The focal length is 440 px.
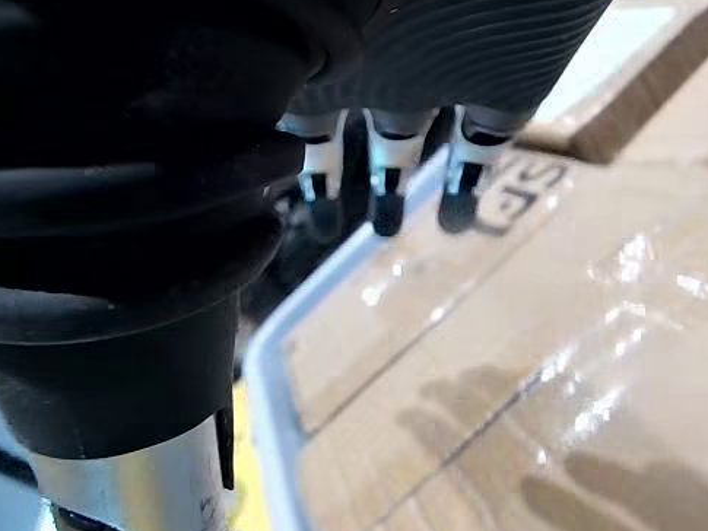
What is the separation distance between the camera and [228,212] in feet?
0.195

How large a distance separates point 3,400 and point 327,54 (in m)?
0.068

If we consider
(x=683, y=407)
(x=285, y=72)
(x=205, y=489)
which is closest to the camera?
(x=285, y=72)

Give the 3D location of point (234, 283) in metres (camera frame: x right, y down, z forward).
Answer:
(-0.017, 0.003, 0.061)

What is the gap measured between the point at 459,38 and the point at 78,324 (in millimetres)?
73

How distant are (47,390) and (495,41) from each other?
0.090 m

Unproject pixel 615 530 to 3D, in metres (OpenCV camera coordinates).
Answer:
(0.087, 0.088, 0.150)

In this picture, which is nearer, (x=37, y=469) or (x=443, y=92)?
(x=37, y=469)

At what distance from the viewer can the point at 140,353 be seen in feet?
0.202

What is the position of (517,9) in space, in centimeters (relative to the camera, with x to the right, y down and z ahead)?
(2.6, -4.0, 7.3)

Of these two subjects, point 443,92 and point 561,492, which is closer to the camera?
point 443,92

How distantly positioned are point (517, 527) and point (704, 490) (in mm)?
62

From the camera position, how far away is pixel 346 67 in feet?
0.225

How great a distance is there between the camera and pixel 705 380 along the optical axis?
0.161 metres

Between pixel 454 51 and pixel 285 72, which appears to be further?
pixel 454 51

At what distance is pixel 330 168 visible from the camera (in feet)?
0.477

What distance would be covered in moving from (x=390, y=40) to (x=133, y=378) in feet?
0.226

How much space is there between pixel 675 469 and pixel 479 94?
14.2cm

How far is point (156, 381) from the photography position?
0.065 m

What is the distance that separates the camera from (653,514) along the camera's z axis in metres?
0.146

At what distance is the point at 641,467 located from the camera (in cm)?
15.7

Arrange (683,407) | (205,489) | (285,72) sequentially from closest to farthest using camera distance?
(285,72) < (205,489) < (683,407)

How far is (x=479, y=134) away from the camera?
123 millimetres
